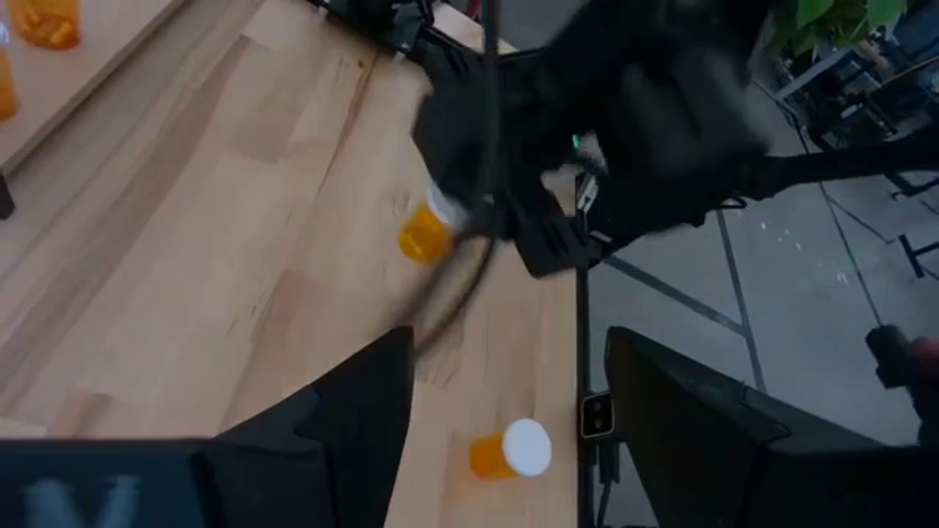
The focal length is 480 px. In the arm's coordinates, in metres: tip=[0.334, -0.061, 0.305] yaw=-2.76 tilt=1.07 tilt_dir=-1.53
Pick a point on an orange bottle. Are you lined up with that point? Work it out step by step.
Orange bottle: at (47, 34)
Where the gripper would land if lowered straight down: (260, 523)
Error right in the image ~ -0.240 m
Error up in the image ~ 0.299 m
Image right, in the arm's axes = (cos(yaw), sin(yaw)) = (cos(-2.76), sin(-2.76)) = (-0.928, -0.372)
Image up, in the arm's axes = (-sin(yaw), cos(yaw)) = (0.372, -0.928)
Move = error right * image right + error up * image up = -0.240 * (-0.928, -0.372) + 0.299 * (0.372, -0.928) = (0.334, -0.188) m
Goal = tip + move = (0.334, -0.061) + (0.334, -0.188) = (0.668, -0.249) m
Distance to move = sqrt(0.334**2 + (-0.188)**2) = 0.383 m
Lined up (within 0.02 m)? 0.383 >= 0.02, so no
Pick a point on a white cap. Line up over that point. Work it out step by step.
White cap: at (525, 442)
Where the gripper would land if lowered straight down: (260, 523)
Error right in the image ~ 0.184 m
Error up in the image ~ 0.065 m
Image right, in the arm's axes = (cos(yaw), sin(yaw)) = (cos(-2.76), sin(-2.76)) = (-0.928, -0.372)
Image up, in the arm's axes = (-sin(yaw), cos(yaw)) = (0.372, -0.928)
Move = error right * image right + error up * image up = 0.184 * (-0.928, -0.372) + 0.065 * (0.372, -0.928) = (-0.147, -0.129) m
Goal = tip + move = (0.334, -0.061) + (-0.147, -0.129) = (0.187, -0.190) m
Distance to move = sqrt((-0.147)**2 + (-0.129)**2) = 0.196 m
Lined up already (within 0.02 m)? 0.196 >= 0.02, so no
